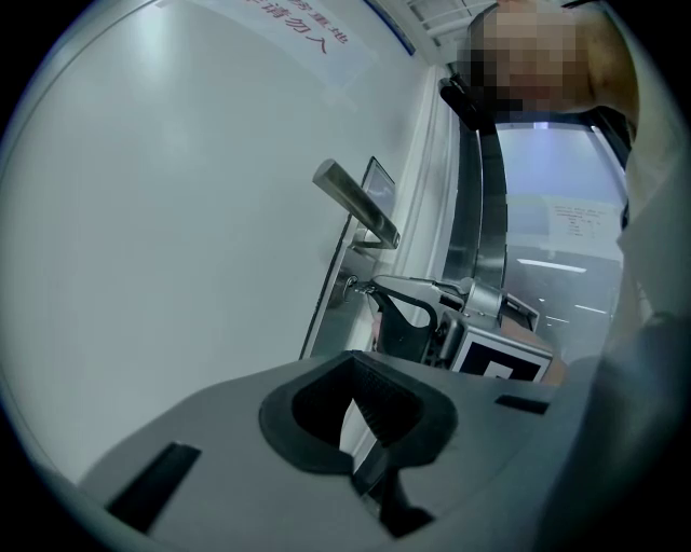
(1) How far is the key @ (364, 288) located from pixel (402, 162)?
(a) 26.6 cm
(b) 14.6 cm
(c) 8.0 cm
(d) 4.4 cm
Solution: a
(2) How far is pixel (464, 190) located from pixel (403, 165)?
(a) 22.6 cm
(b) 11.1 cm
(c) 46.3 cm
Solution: c
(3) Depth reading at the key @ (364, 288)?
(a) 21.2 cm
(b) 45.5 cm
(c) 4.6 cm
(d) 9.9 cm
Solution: a
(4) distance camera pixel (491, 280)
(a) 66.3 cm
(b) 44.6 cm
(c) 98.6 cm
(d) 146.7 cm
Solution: b
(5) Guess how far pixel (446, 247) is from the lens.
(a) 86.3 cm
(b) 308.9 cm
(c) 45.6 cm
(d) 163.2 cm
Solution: c
